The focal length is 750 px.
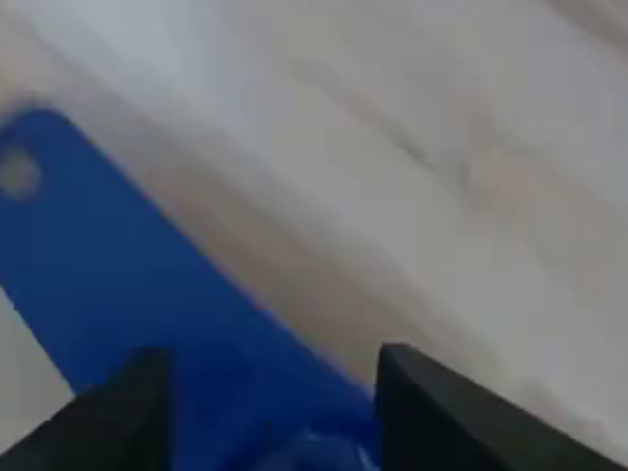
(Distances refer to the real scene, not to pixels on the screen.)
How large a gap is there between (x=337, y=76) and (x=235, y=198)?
1.30 inches

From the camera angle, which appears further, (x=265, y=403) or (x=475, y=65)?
(x=475, y=65)

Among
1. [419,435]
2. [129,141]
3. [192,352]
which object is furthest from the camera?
[129,141]

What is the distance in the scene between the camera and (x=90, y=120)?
0.486ft

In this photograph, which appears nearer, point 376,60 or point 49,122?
point 49,122

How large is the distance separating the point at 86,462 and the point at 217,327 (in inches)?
2.54

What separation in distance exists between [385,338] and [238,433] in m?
0.04

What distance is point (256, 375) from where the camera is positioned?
131mm

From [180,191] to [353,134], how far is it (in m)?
0.04

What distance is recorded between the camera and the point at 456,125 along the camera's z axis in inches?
6.48

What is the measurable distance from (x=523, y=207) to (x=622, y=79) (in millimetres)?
36

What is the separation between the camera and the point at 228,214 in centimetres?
15.4

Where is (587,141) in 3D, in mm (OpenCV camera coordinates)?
(58, -20, 171)

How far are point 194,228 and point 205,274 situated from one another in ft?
0.07

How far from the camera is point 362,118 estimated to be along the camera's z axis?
6.30 inches

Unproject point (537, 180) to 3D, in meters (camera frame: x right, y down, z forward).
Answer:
(0.047, -0.012, 0.169)

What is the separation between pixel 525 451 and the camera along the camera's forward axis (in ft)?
0.25

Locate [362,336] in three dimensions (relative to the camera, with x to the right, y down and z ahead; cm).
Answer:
(0.9, 2.1, 15.9)

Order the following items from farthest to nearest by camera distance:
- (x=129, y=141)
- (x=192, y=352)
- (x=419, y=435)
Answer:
(x=129, y=141)
(x=192, y=352)
(x=419, y=435)

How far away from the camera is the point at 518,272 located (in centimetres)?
16.8

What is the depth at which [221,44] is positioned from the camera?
0.15 meters

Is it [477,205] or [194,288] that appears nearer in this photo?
[194,288]

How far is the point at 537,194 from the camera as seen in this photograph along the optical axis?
16.9 cm
